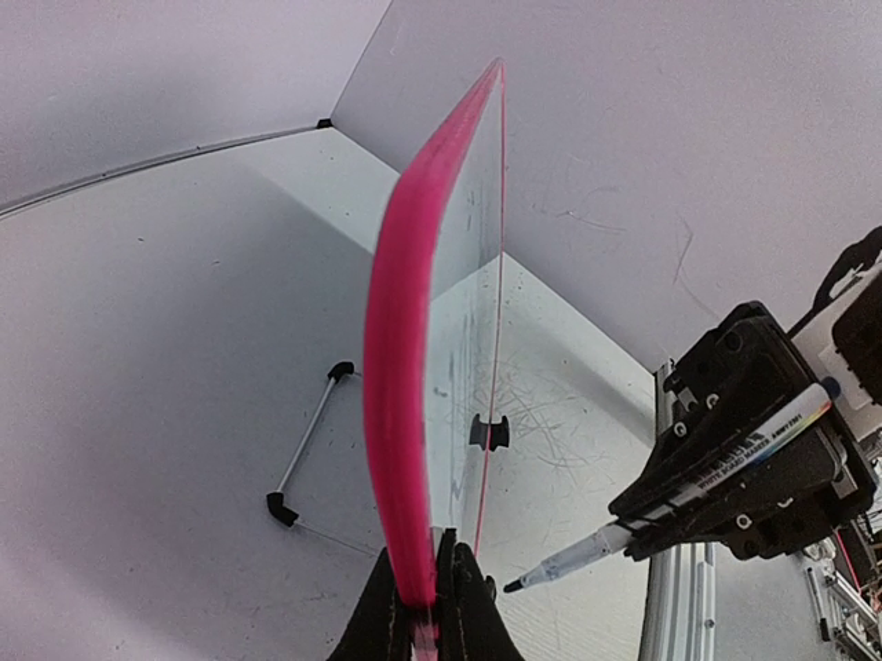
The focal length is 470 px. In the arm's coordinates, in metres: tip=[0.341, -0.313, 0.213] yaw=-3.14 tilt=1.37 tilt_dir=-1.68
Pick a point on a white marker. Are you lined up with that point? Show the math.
White marker: pixel (775, 431)
Going straight down, the gripper lands: below the picture
Gap right in the picture ≈ 0.096 m
Gap up in the picture ≈ 0.029 m
Picture right, in the arm's axes = (cos(yaw), sin(yaw)) = (cos(-3.14), sin(-3.14)) = (-1.000, -0.002)
Picture up, in the arm's axes = (-sin(yaw), cos(yaw)) = (0.002, -1.000)
Move = gap right × picture right + gap up × picture up = 0.096 × (-1.000, -0.002) + 0.029 × (0.002, -1.000) = (-0.096, -0.029) m
Target = tip + move = (0.341, -0.313) + (-0.096, -0.029) = (0.245, -0.342) m
Length of the move = √((-0.096)² + (-0.029)²) = 0.100 m
Lined up (within 0.02 m)? 0.100 ≥ 0.02, so no
